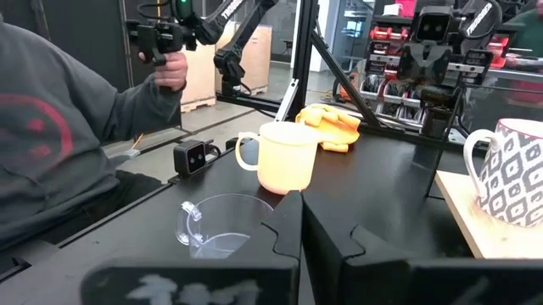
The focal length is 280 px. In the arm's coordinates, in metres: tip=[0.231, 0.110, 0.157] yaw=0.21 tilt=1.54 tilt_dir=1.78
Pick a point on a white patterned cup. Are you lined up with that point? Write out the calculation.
White patterned cup: at (507, 183)
Going straight down, the gripper lands: below the picture
Offset right in the picture: about 0.250 m
Offset up in the picture: about 0.172 m
Picture right, in the arm's axes = (cos(yaw), sin(yaw)) = (cos(0.21), sin(0.21)) = (0.978, 0.208)
Picture up, in the arm's axes = (-sin(yaw), cos(yaw)) = (-0.208, 0.978)
Move = offset right * picture right + offset up * picture up = 0.250 * (0.978, 0.208) + 0.172 * (-0.208, 0.978) = (0.209, 0.220) m
New position = tip + move = (0.231, 0.110) + (0.209, 0.220) = (0.440, 0.330) m
Length of the move = sqrt(0.209^2 + 0.220^2) = 0.303 m
Lined up (within 0.02 m)? 0.303 >= 0.02, so no
